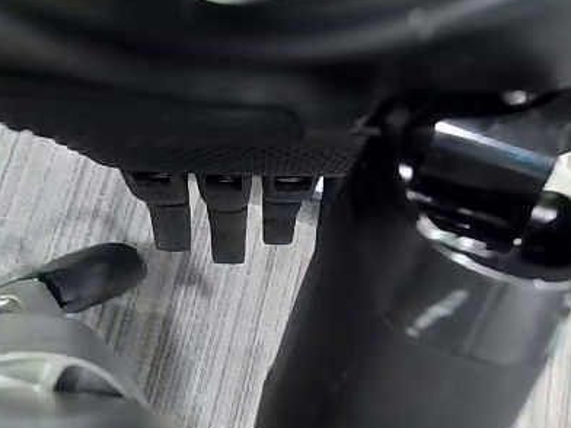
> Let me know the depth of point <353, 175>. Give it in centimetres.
It's about 6.7cm away.
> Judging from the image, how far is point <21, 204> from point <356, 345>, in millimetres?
roughly 560mm
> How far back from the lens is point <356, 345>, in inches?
The depth is 2.5in.
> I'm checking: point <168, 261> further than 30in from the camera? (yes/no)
no
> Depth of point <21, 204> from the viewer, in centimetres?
52.0cm, roughly.
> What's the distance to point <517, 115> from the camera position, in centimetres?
5.8cm.
